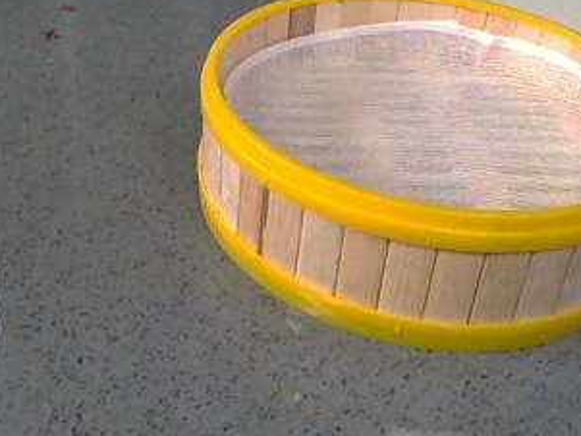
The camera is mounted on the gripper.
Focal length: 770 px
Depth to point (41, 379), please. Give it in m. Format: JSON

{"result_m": 0.283}

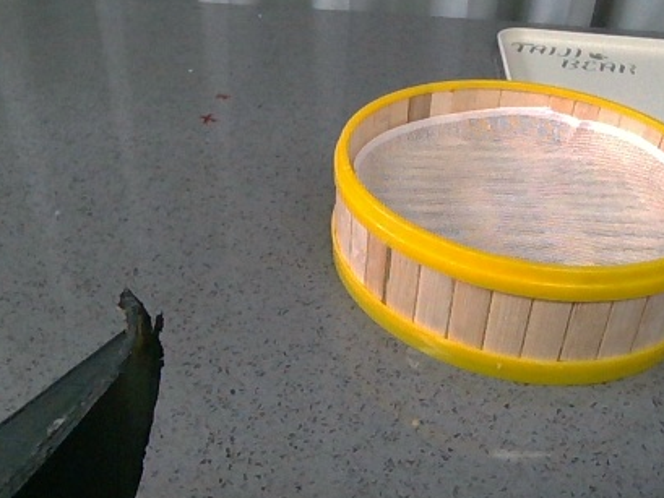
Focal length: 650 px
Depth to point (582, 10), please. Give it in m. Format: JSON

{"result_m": 0.746}

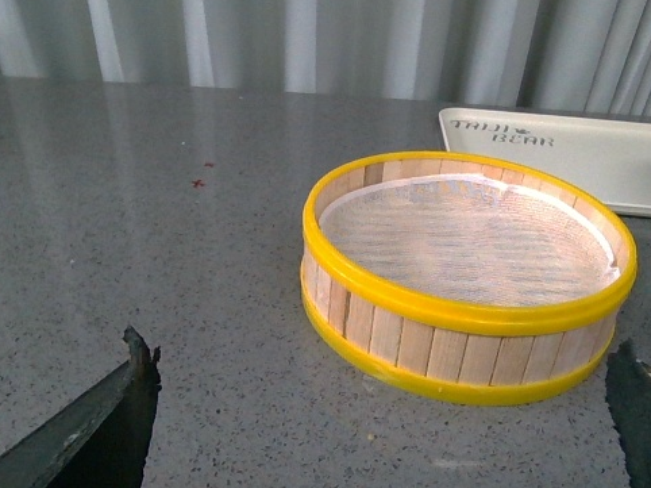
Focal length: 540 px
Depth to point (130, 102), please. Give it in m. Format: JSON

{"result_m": 0.740}

